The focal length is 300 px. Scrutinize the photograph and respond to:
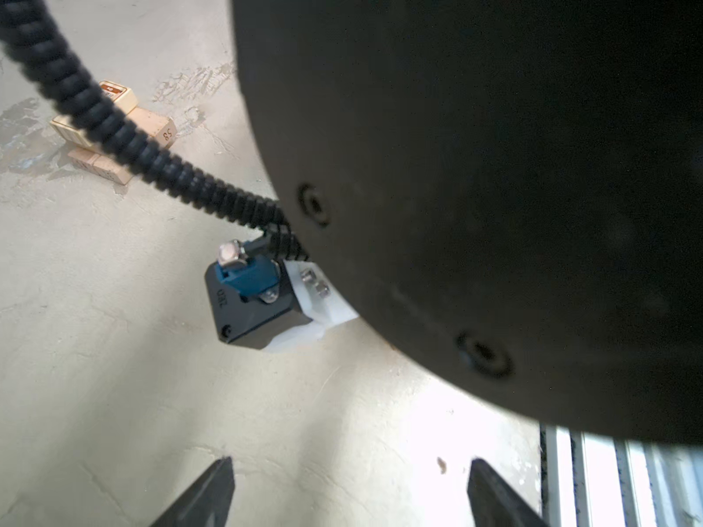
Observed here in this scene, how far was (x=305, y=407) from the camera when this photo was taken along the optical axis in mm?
192

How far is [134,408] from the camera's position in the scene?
185 mm

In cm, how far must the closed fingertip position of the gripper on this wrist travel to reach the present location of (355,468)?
11.0

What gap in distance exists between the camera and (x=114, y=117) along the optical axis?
0.220 feet

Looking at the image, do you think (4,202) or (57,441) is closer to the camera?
(57,441)

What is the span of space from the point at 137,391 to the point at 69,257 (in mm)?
112

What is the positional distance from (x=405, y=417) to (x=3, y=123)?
0.409 meters

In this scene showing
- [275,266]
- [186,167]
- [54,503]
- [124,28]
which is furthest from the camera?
[124,28]

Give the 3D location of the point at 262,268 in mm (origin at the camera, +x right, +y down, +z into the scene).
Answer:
(-34, 1, 112)

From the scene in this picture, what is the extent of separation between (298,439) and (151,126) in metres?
0.274

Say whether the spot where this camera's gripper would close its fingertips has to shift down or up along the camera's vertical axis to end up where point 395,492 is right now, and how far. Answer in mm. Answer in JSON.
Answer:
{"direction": "down", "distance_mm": 79}

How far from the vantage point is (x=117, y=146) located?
6.9 cm

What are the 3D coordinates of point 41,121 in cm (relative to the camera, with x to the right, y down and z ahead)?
(-28.0, -12.1, 26.2)

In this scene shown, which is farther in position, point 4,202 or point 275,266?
point 4,202

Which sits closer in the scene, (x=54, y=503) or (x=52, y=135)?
(x=54, y=503)

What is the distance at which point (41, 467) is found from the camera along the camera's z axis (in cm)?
17.0

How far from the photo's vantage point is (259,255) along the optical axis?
112 mm

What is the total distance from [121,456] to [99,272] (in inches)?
4.63

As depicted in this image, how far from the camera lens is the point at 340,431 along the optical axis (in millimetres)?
188

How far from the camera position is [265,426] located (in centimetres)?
18.6

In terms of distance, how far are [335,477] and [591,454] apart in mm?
167

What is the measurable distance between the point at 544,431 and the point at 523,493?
171 mm

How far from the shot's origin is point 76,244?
221mm

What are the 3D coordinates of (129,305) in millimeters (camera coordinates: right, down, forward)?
(-155, 27, 208)

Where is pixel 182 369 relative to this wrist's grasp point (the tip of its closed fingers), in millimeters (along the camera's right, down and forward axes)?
(-109, 17, 99)

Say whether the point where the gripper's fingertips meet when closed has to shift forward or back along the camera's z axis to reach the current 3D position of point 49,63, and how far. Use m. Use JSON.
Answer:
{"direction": "back", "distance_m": 0.040}

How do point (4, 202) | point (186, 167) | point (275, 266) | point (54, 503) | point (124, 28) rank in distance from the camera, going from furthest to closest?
point (124, 28)
point (4, 202)
point (54, 503)
point (275, 266)
point (186, 167)
